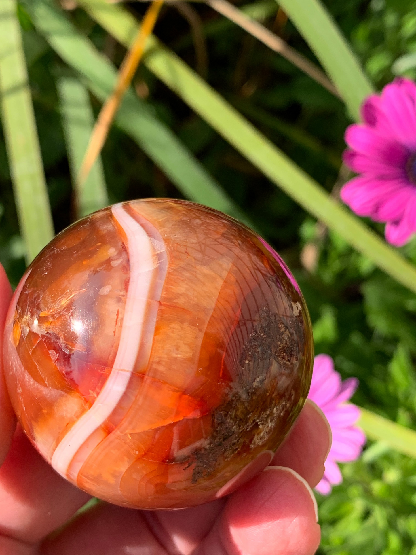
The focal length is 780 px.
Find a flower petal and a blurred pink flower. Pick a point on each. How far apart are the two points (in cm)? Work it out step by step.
Flower petal: pixel (368, 193), depth ≈ 28.4 cm
Blurred pink flower: pixel (336, 418), depth ≈ 28.9 cm
Difference in the image plane ≈ 8.3 cm
Depth difference = 28.9 - 28.4 = 0.5 cm
Straight-line distance = √(difference in the image plane² + depth difference²) = √(8.3² + 0.5²) = 8.3 cm
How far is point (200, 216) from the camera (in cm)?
22.7
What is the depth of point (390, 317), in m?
0.356
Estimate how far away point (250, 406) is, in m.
0.213
